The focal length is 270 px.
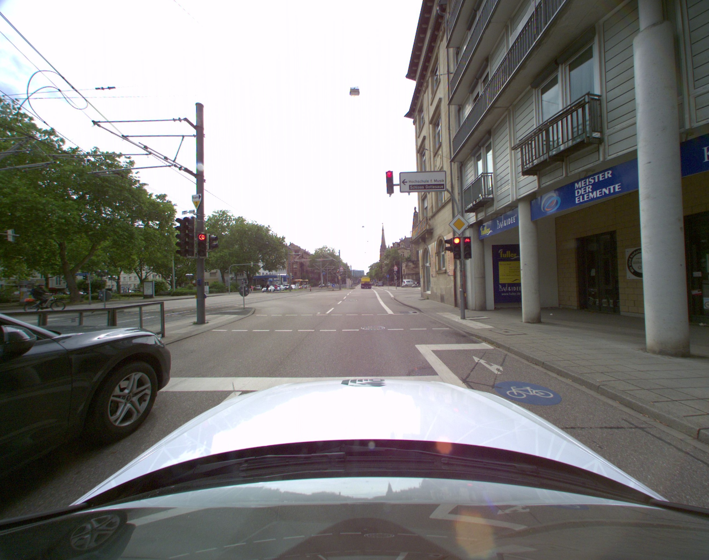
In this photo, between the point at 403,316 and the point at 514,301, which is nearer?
the point at 403,316

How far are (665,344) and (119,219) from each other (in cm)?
3987

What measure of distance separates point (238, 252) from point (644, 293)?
2835 inches

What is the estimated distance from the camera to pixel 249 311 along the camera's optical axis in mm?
13009

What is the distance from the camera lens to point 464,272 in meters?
12.7

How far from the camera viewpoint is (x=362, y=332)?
25.4 ft

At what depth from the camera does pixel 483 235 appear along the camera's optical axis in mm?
11570

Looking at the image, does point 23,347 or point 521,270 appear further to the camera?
point 521,270

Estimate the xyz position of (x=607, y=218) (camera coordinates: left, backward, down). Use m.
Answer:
(-8.98, -9.60, -2.15)

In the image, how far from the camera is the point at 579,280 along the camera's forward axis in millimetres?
11087

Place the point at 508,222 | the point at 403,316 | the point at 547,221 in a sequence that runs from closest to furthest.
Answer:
the point at 508,222 → the point at 403,316 → the point at 547,221

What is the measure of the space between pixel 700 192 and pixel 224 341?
1287 centimetres

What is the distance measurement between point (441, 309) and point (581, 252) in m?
6.13

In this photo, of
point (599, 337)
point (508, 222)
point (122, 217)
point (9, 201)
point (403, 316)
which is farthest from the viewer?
point (122, 217)

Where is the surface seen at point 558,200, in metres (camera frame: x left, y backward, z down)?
(-5.39, -7.17, -2.07)

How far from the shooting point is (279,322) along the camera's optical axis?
9.75 metres

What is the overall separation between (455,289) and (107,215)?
35.3 m

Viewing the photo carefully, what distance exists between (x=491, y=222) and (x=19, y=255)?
161 ft

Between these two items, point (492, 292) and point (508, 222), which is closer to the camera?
point (508, 222)

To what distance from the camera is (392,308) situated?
15.2m

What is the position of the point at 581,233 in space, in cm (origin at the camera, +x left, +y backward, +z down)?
(-898, -1072, -178)

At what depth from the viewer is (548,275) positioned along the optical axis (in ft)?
39.8

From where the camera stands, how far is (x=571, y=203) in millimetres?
6802
